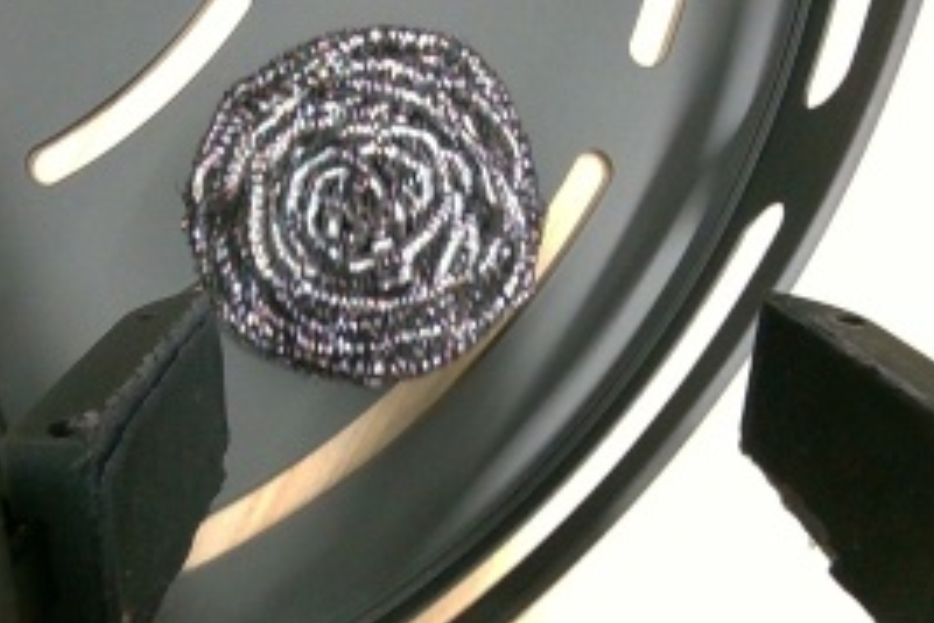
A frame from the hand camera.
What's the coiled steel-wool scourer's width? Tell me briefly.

About 54 millimetres.

